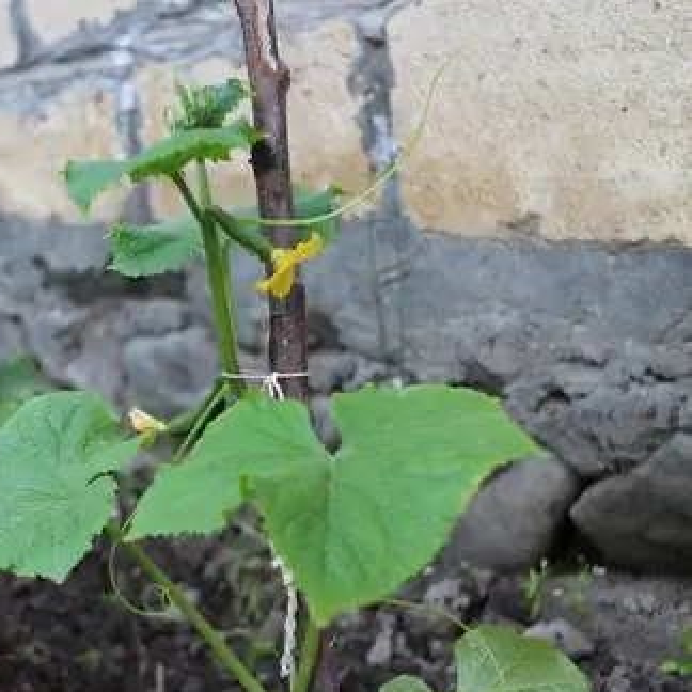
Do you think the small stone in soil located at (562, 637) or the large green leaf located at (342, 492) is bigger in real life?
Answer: the large green leaf
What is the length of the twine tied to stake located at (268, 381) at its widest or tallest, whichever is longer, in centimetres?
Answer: approx. 3.4 cm
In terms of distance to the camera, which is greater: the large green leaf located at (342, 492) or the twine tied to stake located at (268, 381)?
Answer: the twine tied to stake
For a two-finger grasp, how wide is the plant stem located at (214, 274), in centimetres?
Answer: approx. 0.8 cm
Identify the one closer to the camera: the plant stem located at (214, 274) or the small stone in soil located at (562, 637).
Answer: the plant stem
